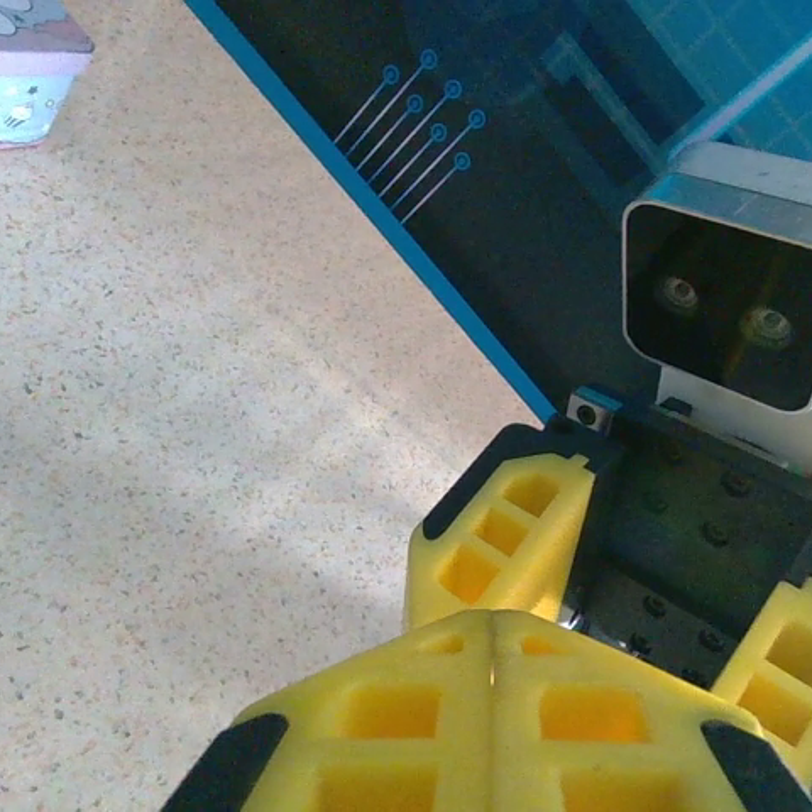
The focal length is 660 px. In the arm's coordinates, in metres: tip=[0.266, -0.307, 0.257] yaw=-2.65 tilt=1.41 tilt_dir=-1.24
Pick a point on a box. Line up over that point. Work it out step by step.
Box: pixel (27, 46)
Where the gripper would land: below the image
Gap right in the image ≈ -0.182 m
Gap up in the image ≈ 0.323 m
Image right, in the arm's axes = (cos(yaw), sin(yaw)) = (cos(-2.65), sin(-2.65)) = (-0.882, -0.472)
Image up, in the arm's axes = (-sin(yaw), cos(yaw)) = (0.472, -0.882)
Move = gap right × image right + gap up × image up = -0.182 × (-0.882, -0.472) + 0.323 × (0.472, -0.882) = (0.313, -0.199) m
Goal = tip + move = (0.266, -0.307) + (0.313, -0.199) = (0.579, -0.506) m
Distance to move = √(0.313² + (-0.199)²) = 0.371 m
Lined up before the move (within 0.02 m)? 0.371 ≥ 0.02, so no
